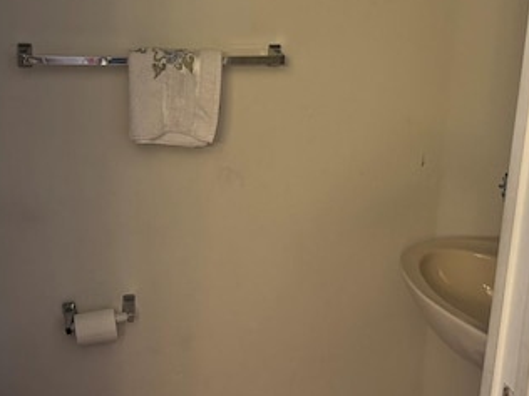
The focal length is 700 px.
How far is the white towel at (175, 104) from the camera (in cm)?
178.6
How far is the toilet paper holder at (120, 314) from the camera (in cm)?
195.0
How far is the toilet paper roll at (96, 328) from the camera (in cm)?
188.6
